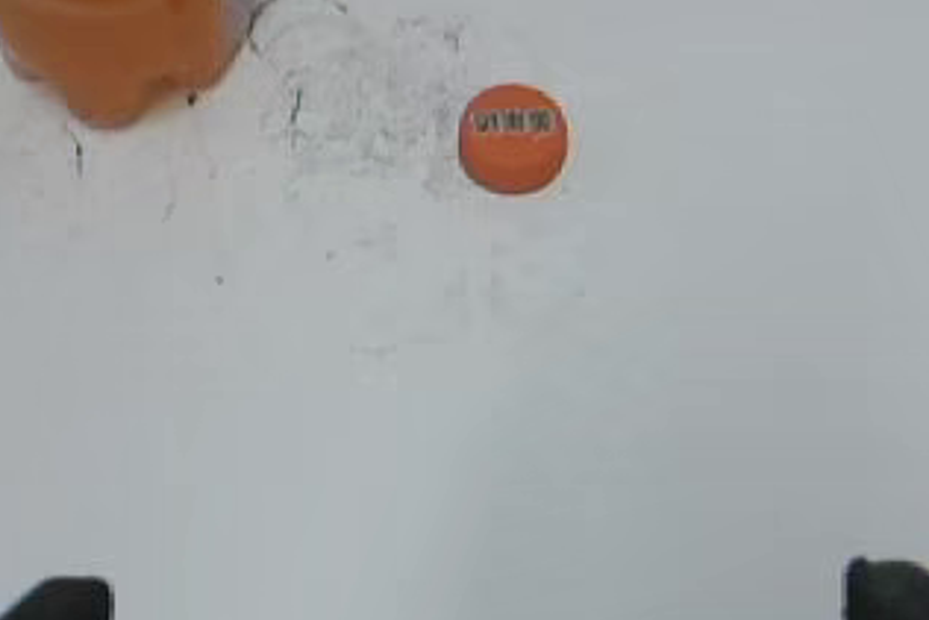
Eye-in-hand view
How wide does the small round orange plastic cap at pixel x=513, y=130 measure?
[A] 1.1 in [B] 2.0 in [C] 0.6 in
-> A
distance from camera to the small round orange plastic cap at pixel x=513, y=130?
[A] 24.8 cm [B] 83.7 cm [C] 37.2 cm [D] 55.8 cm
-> C
